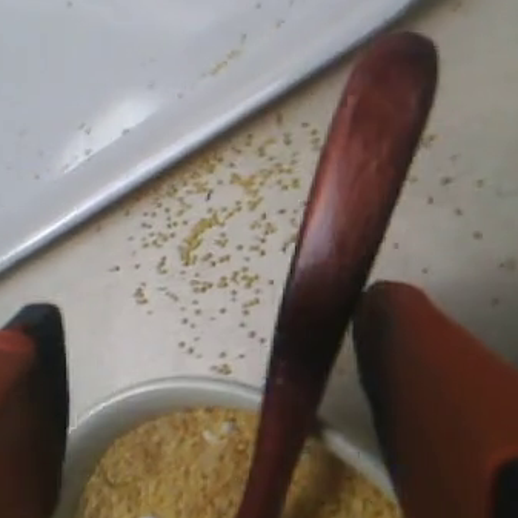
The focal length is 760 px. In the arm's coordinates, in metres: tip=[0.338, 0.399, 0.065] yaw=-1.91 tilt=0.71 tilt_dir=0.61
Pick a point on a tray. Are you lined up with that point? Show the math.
Tray: pixel (49, 0)
Spot straight below the gripper: (397, 299)
Offset right in the image ≈ -0.125 m
Offset up in the image ≈ 0.089 m
Image right, in the arm's axes = (cos(yaw), sin(yaw)) = (cos(-1.91), sin(-1.91)) = (-0.333, -0.943)
Image up, in the arm's axes = (-sin(yaw), cos(yaw)) = (0.943, -0.333)
Move = offset right × image right + offset up × image up = -0.125 × (-0.333, -0.943) + 0.089 × (0.943, -0.333) = (0.126, 0.088) m
Goal = tip + move = (0.338, 0.399) + (0.126, 0.088) = (0.464, 0.487) m
Distance to move = √(0.126² + 0.088²) = 0.154 m
Lined up (within 0.02 m)? 0.154 ≥ 0.02, so no
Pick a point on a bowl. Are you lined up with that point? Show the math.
Bowl: pixel (148, 400)
Spot straight below the gripper: (397, 299)
Offset right in the image ≈ -0.038 m
Offset up in the image ≈ -0.020 m
Image right, in the arm's axes = (cos(yaw), sin(yaw)) = (cos(-1.91), sin(-1.91)) = (-0.333, -0.943)
Image up, in the arm's axes = (-sin(yaw), cos(yaw)) = (0.943, -0.333)
Move = offset right × image right + offset up × image up = -0.038 × (-0.333, -0.943) + (-0.020) × (0.943, -0.333) = (-0.006, 0.042) m
Goal = tip + move = (0.338, 0.399) + (-0.006, 0.042) = (0.332, 0.441) m
Distance to move = √((-0.006)² + 0.042²) = 0.042 m
Lined up (within 0.02 m)? 0.042 ≥ 0.02, so no
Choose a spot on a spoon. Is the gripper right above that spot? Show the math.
Spoon: pixel (385, 105)
Spot straight below the gripper: (397, 299)
Offset right in the image ≈ 0.032 m
Offset up in the image ≈ 0.039 m
Image right, in the arm's axes = (cos(yaw), sin(yaw)) = (cos(-1.91), sin(-1.91)) = (-0.333, -0.943)
Image up, in the arm's axes = (-sin(yaw), cos(yaw)) = (0.943, -0.333)
Move = offset right × image right + offset up × image up = 0.032 × (-0.333, -0.943) + 0.039 × (0.943, -0.333) = (0.026, -0.043) m
Goal = tip + move = (0.338, 0.399) + (0.026, -0.043) = (0.364, 0.356) m
Distance to move = √(0.026² + (-0.043)²) = 0.050 m
Lined up (within 0.02 m)? 0.050 ≥ 0.02, so no
